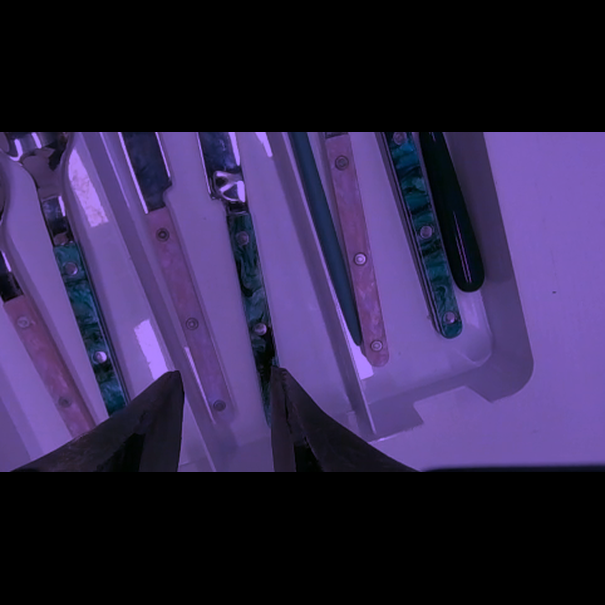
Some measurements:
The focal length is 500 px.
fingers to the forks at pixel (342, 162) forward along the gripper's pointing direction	12 cm
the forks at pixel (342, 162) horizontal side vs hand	right
